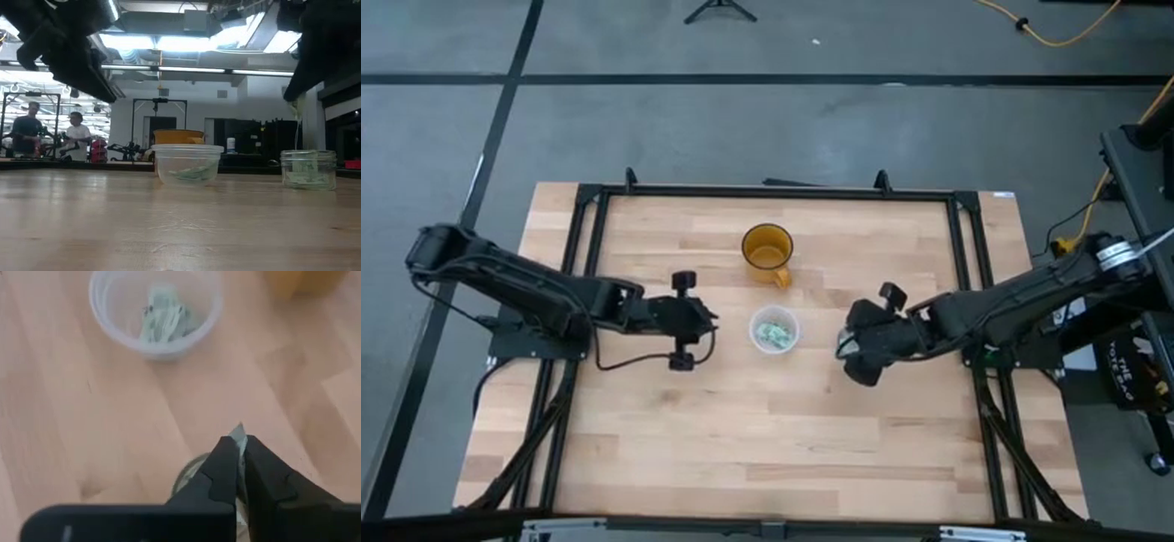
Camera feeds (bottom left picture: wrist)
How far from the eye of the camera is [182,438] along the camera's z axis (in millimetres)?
233

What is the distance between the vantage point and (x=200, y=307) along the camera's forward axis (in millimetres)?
253

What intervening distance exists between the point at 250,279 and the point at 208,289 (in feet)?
0.25

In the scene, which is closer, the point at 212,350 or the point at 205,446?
the point at 205,446

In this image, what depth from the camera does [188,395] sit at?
0.804ft

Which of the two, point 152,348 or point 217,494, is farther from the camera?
point 152,348

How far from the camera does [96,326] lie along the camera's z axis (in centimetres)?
26.8

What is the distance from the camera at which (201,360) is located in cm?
25.6

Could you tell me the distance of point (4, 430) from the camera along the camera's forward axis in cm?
23.7

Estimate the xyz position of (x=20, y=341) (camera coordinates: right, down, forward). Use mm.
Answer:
(-146, -59, 264)

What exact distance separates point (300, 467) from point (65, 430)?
20.1 centimetres

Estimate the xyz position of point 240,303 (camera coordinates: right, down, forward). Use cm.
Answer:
(6.2, -10.5, 27.4)

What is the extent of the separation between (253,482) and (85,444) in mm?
188

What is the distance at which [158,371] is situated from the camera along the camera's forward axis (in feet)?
0.83

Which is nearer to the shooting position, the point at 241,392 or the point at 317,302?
the point at 241,392

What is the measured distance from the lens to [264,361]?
254 millimetres

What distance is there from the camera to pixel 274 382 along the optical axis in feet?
0.81

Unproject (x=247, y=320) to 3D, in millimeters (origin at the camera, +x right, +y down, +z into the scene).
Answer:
(68, -86, 268)

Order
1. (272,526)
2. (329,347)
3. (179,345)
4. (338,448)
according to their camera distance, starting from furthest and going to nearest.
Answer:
(329,347) > (338,448) > (179,345) > (272,526)

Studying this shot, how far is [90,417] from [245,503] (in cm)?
18.7

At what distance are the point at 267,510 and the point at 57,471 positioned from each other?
0.672 ft

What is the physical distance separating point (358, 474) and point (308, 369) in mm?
104

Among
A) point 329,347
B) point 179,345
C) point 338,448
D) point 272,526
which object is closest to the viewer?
point 272,526
